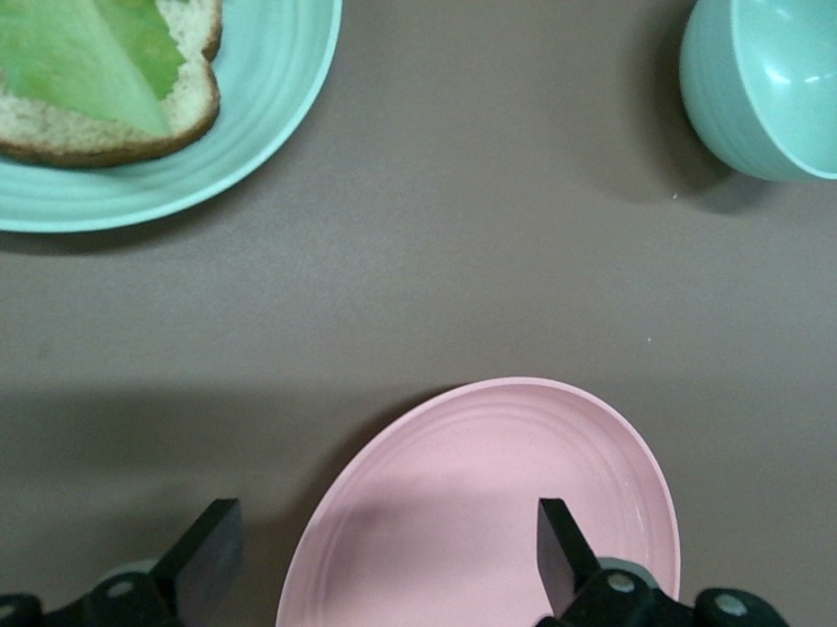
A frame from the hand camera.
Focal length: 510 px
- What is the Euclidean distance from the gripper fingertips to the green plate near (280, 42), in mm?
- Distance is 183 mm.
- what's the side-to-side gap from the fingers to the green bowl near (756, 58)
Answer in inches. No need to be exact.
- My estimate is 8 in right.
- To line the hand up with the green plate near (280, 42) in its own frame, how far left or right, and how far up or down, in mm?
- Move the gripper 47 mm left and 169 mm up.
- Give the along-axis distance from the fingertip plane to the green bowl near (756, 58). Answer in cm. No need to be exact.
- Close to 15 cm.
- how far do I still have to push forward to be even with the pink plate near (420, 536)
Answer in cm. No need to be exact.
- The pink plate near (420, 536): 6 cm.
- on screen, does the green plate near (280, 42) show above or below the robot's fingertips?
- The green plate near (280, 42) appears above the robot's fingertips in the photo.
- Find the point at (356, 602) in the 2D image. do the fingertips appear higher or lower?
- The fingertips are higher in the 2D image.
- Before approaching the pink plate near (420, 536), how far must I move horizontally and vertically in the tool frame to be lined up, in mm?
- In the gripper's frame, pointing the fingers straight at the pink plate near (420, 536) calls for a shift of 9 mm right and 41 mm down.
